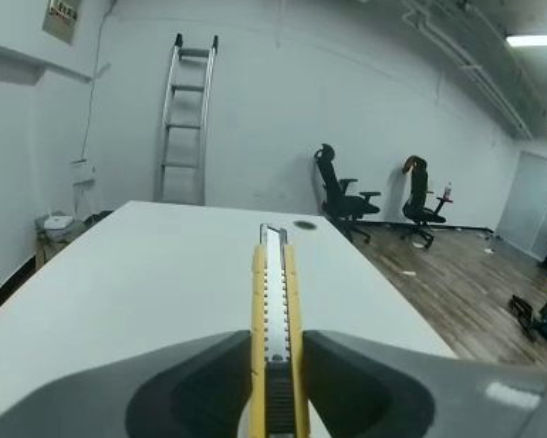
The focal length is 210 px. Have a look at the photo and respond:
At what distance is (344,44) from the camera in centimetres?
205.6

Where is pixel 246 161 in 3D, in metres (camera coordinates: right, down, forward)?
(-0.289, -0.620, 2.255)

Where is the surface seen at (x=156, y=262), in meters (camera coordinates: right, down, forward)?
(-0.215, 0.079, 0.363)

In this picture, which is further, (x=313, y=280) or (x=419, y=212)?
(x=419, y=212)

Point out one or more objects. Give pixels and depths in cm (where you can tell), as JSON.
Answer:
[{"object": "utility knife", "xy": [274, 357]}, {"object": "ladder", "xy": [183, 118], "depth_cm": 191.2}, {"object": "white table", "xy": [158, 273], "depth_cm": 33.3}]

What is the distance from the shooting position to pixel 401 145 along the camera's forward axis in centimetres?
267.6

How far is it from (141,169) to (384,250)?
2.783 metres

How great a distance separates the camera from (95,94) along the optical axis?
154.7cm

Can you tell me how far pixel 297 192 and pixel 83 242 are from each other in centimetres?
231.4

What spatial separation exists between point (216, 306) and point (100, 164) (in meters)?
2.334

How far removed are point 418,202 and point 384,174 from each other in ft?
2.112

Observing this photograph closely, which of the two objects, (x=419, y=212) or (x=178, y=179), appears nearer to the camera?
(x=178, y=179)

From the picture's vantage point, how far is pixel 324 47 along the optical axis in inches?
79.66

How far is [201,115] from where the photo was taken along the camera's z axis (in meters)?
1.947

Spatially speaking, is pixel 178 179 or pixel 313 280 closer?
pixel 313 280

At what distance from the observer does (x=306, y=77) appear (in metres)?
2.102

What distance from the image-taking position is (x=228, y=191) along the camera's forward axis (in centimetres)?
230.9

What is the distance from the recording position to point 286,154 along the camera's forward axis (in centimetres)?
235.0
